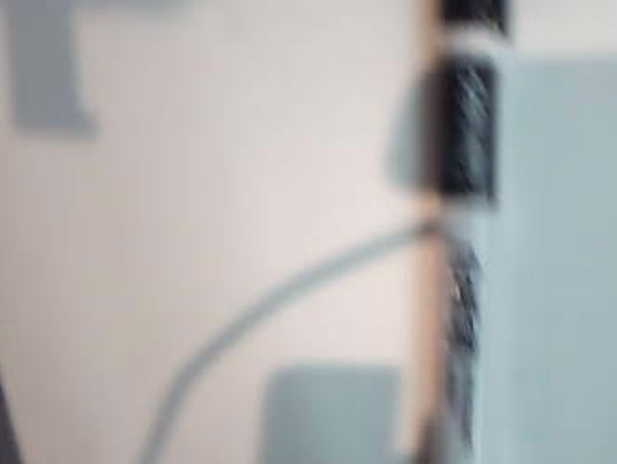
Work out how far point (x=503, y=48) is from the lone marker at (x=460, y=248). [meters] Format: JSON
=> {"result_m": 0.043}
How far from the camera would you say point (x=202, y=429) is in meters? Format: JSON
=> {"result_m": 0.192}
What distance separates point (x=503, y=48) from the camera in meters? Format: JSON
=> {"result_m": 0.174}
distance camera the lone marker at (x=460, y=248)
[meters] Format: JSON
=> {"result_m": 0.173}
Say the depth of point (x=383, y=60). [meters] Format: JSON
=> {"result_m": 0.183}
